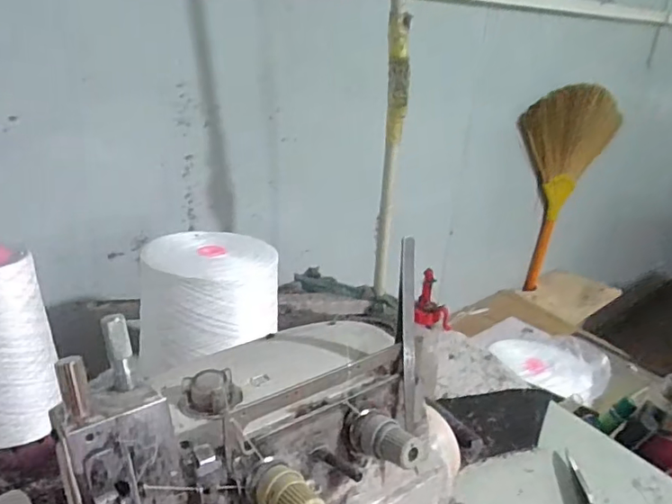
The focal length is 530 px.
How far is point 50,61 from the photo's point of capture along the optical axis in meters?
0.57

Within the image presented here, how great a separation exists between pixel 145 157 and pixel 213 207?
0.12 m

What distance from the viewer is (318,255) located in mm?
904

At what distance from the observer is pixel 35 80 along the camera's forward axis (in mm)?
574

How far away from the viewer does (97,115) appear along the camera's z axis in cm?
62.6

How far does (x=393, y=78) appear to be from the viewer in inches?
22.48

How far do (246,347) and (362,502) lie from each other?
12.0cm

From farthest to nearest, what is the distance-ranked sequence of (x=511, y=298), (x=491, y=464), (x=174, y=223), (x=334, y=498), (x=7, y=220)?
(x=511, y=298) > (x=174, y=223) > (x=7, y=220) > (x=491, y=464) > (x=334, y=498)

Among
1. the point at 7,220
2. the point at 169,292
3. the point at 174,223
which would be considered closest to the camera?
the point at 169,292

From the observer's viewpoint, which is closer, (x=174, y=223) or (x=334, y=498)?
(x=334, y=498)

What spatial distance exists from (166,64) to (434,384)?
0.50 metres

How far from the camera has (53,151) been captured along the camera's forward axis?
0.61 meters

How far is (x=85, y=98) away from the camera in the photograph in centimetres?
61.1

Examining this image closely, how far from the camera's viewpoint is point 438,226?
1135mm

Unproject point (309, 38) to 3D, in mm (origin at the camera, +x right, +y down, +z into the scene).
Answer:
(-37, -293, 726)

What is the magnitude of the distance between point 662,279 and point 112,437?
240.8cm

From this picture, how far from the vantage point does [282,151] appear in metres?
0.79

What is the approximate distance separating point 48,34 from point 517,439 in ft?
2.13

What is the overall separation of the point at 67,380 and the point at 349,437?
15.0 centimetres

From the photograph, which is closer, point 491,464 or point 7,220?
point 491,464

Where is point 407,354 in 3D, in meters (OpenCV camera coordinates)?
(0.043, 0.061, 0.317)

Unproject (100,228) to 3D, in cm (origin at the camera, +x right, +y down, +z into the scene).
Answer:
(-29.8, -3.0, 67.2)

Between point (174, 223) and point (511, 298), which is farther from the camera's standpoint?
point (511, 298)
